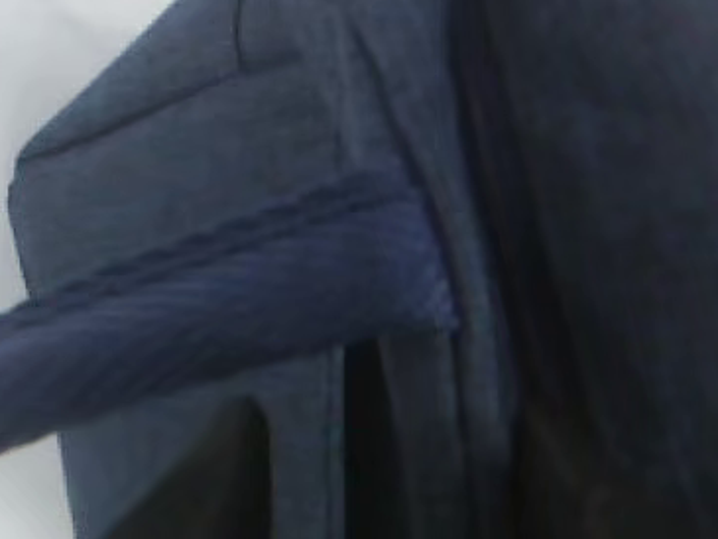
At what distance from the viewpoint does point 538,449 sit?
0.10 meters

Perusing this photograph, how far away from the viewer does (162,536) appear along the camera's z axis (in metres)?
0.09

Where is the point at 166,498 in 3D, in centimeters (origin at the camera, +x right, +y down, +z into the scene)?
(-1.8, 2.1, 9.3)

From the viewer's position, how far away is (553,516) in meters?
0.10

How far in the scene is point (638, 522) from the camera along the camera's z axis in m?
0.09

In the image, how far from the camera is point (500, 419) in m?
0.11

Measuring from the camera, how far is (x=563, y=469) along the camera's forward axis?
0.318 feet

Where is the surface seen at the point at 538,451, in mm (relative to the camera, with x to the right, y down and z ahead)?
(19, 19, 102)

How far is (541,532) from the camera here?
0.324ft

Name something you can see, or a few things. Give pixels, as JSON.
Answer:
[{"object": "handle strap", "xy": [138, 305]}]

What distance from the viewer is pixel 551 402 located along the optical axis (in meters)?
0.11
